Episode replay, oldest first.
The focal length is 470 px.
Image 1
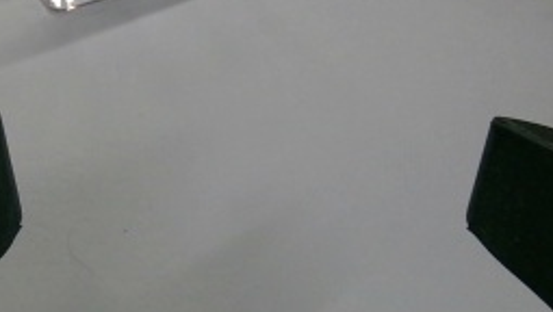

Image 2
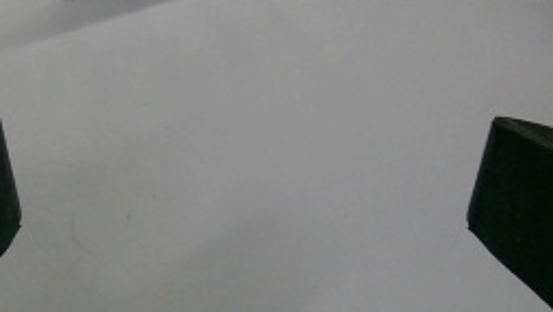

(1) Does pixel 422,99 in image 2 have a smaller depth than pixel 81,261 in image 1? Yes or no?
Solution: No.
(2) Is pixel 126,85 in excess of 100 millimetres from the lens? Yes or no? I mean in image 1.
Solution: Yes.
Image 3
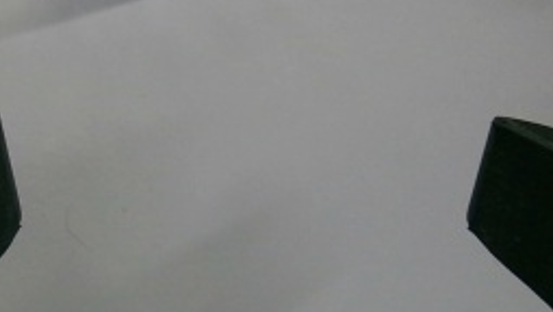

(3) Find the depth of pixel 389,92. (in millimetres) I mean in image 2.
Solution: ~278 millimetres.
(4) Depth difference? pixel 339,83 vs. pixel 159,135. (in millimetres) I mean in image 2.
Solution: ~55 millimetres.
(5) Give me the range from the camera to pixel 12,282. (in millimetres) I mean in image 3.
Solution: ~155 millimetres.
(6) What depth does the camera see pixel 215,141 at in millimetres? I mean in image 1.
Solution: ~227 millimetres.
